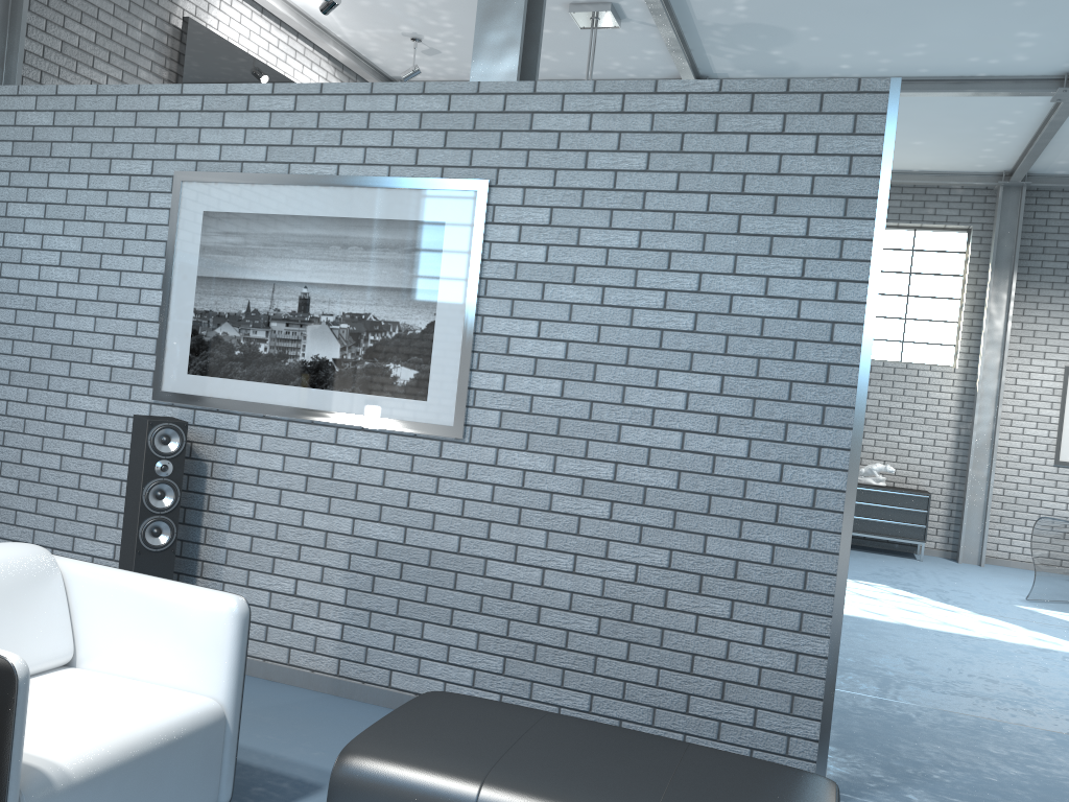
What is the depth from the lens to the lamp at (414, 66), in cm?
741.8
